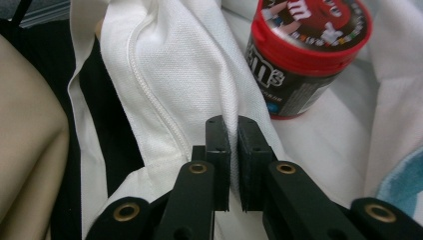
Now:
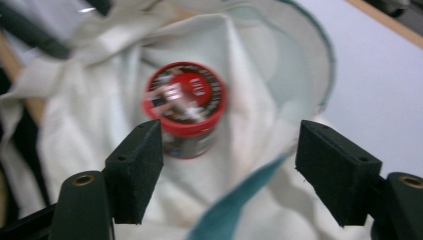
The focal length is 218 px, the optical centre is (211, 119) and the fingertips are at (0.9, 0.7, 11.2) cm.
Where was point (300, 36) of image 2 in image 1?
out of view
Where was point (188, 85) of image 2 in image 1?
[319, 3]
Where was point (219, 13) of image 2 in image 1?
out of view
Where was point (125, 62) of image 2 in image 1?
out of view
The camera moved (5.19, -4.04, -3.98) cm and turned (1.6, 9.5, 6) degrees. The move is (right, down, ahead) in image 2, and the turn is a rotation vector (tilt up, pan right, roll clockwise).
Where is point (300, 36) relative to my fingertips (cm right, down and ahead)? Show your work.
Match in image 1: out of view, so can't triangulate
Depth by eye ≈ 21.3 cm
Right of the camera ≈ 8.9 cm
Down from the camera ≈ -8.2 cm
Offset = (right, down, depth) − fingertips = (8.9, -8.2, 21.3) − (0.9, 0.7, 11.2) = (8.0, -8.9, 10.1) cm
Between the fingers? no
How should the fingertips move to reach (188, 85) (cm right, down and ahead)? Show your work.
Match in image 1: (319, 3)
Lens distortion: small
Corrected for the turn = (319, 3) rotated by (-1.6, -9.5, -6) degrees = (265, 9)
Parallax in x = 265 − 188 = 77 px
Pixels from centre = 265 − 211 = 54 px
Depth = (focal length × move right − pixels from centre × move ahead) / parallax = (218 × 5.19 − 54 × (-3.98)) / 77 = (1131.42 − (-214.92)) / 77 = 1346.34 / 77 = 17.5 cm
Right of the camera = (x − centre x) × depth / focal length = (188 − 211) × 17.5 / 218 = -1.8 cm
Down from the camera = (y − centre y) × depth / focal length = (85 − 119) × 17.5 / 218 = -2.7 cm
Offset = (right, down, depth) − fingertips = (-1.8, -2.7, 17.5) − (0.9, 0.7, 11.2) = (-2.7, -3.4, 6.3) cm
Between the fingers? no
